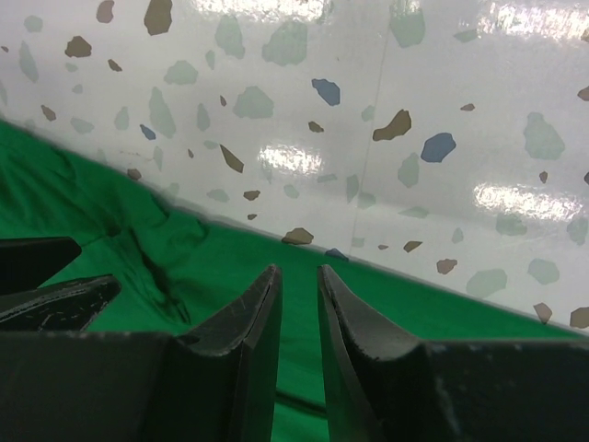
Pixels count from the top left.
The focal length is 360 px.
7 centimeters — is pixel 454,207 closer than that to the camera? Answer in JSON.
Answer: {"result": false}
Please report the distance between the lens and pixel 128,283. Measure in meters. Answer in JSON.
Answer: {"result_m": 0.230}
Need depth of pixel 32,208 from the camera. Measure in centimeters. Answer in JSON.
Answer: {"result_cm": 23.4}
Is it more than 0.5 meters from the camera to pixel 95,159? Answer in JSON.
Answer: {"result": false}
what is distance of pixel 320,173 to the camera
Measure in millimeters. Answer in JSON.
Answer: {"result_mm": 187}
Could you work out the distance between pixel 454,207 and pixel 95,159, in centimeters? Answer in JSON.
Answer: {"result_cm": 21.6}
